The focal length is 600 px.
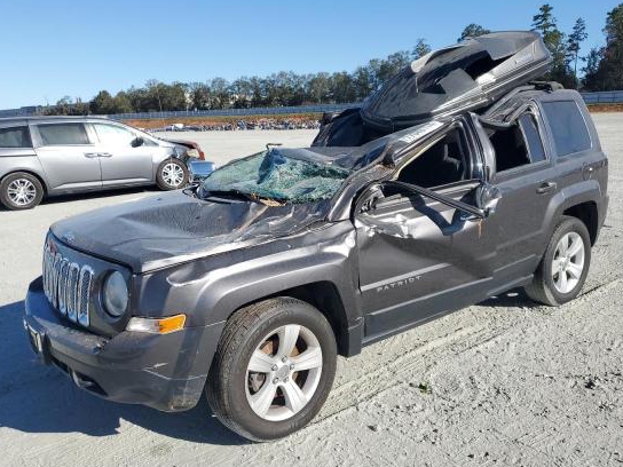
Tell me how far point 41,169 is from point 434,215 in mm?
9244

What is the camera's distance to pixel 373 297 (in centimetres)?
361

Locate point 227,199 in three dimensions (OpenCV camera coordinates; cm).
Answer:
(-58, -23, 415)

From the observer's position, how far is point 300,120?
77.9 metres

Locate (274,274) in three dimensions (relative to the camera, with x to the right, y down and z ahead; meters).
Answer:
(-0.20, 0.21, 3.15)

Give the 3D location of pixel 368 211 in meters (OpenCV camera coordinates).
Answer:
(0.35, -0.14, 3.64)

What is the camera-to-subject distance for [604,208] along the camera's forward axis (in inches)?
215

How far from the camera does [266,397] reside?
3.26m

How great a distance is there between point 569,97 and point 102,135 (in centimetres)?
910

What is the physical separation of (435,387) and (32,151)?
31.8ft

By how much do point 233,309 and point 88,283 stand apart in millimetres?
824

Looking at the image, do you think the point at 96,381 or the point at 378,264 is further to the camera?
the point at 378,264

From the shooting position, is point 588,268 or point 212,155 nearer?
point 588,268

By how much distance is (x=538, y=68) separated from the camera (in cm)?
503

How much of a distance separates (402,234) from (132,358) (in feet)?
5.73

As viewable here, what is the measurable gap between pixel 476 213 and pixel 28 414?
3.06 meters

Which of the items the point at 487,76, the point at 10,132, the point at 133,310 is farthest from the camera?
the point at 10,132

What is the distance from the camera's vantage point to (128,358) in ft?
9.62

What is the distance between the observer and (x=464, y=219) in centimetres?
402

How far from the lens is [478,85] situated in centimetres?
465

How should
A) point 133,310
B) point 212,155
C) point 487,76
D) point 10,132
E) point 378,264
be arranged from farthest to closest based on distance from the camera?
1. point 212,155
2. point 10,132
3. point 487,76
4. point 378,264
5. point 133,310

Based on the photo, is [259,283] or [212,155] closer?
[259,283]

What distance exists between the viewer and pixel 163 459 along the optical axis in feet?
10.5
